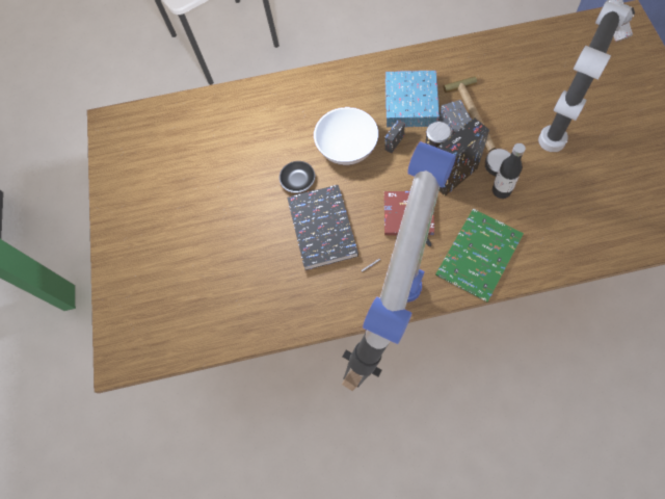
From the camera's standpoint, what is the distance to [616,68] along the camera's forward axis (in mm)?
1764

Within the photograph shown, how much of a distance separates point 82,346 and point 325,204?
4.034 ft

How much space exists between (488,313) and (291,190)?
37.74 inches

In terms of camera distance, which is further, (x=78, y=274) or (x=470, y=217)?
(x=78, y=274)

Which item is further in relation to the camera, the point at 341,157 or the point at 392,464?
the point at 392,464

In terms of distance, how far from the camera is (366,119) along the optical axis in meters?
1.69

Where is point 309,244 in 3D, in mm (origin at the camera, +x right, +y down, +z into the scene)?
(-67, -14, 1578)

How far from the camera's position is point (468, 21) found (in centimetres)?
267.1

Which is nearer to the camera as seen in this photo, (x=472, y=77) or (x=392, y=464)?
(x=472, y=77)

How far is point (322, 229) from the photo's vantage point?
62.74 inches

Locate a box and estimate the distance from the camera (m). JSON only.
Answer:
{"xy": [466, 152], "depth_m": 1.467}

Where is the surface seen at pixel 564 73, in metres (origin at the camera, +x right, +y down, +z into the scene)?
(0.785, -0.596, 1.773)

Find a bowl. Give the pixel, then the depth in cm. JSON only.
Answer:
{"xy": [346, 135], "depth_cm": 174.1}

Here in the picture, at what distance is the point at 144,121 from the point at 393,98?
0.83m

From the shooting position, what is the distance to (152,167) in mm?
1760

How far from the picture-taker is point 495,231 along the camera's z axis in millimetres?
1561

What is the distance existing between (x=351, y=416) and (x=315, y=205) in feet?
2.75

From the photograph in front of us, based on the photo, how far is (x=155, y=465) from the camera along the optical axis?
6.494ft

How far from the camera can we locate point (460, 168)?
5.059ft

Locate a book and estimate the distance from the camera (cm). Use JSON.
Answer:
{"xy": [479, 255], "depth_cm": 153.7}
